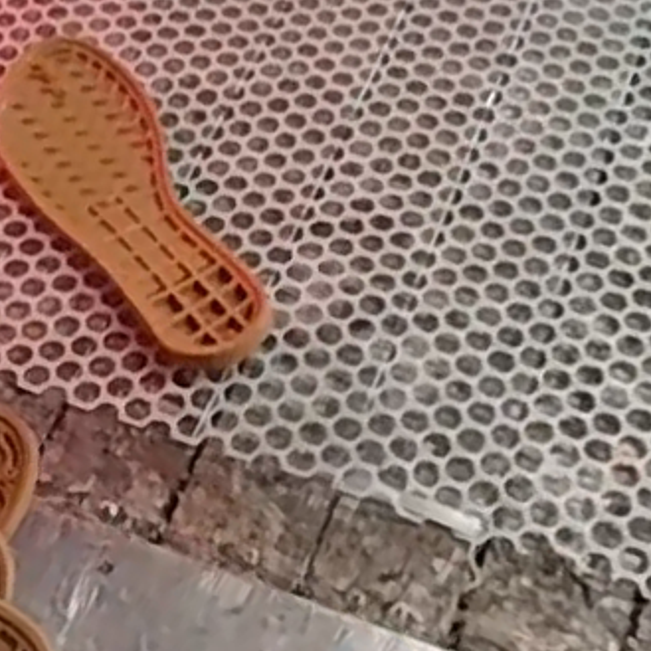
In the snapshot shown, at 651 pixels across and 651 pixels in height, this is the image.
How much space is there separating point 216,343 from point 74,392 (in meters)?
0.070

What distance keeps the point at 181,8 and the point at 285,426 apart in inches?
11.31

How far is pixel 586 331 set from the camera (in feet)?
1.773

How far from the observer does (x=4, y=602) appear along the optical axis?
38.4 centimetres

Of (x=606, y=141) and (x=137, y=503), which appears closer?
(x=137, y=503)

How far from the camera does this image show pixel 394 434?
1.636ft

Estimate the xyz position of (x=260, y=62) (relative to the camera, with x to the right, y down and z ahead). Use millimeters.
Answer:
(-38, -146, 637)

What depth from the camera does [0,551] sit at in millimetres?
399

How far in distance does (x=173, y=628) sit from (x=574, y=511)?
18.1 centimetres

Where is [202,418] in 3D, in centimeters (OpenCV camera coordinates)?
(-5.6, 4.3, 50.2)

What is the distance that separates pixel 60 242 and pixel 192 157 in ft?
0.284

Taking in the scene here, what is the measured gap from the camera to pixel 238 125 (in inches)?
23.99

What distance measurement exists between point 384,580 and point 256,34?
33.6 cm

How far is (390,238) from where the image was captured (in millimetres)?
568

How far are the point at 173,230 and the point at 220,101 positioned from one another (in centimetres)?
9.6

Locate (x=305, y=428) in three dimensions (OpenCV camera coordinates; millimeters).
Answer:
(-9, 47, 499)

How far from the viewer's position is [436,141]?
60.8cm

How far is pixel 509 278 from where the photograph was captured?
555mm

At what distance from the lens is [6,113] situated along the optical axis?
596mm
